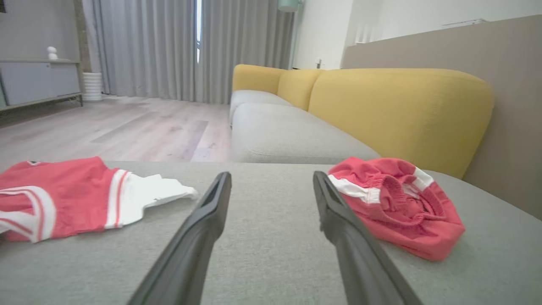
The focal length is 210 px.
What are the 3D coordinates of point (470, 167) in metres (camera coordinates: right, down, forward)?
(0.800, 0.023, 0.799)

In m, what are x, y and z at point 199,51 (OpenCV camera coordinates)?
(-1.143, -1.761, 3.265)

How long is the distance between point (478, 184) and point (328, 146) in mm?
614

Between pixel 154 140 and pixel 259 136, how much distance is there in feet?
3.942

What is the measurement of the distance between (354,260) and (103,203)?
1.025ft

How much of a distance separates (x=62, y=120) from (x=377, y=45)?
8.779 feet

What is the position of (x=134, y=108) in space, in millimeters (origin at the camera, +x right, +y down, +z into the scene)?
(-1679, -650, 2509)

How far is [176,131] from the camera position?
6.152 feet

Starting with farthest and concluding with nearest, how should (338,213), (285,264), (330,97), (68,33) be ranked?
(68,33), (330,97), (285,264), (338,213)

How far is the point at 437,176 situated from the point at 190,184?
64.4 centimetres

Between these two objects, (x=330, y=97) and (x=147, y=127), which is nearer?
(x=330, y=97)

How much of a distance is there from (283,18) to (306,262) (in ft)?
12.835

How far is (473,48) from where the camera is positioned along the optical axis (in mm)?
810

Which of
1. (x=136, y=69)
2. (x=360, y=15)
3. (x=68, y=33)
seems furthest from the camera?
(x=136, y=69)

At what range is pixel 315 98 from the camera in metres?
1.607

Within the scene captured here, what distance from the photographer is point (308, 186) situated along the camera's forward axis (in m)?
0.387

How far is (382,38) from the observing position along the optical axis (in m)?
1.676

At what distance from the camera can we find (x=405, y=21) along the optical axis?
1.440 metres

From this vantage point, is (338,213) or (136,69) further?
(136,69)

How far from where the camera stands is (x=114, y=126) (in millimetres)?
1804

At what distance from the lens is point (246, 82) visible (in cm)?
278.0

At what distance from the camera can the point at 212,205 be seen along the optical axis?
0.085 metres

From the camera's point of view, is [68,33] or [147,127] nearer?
[147,127]
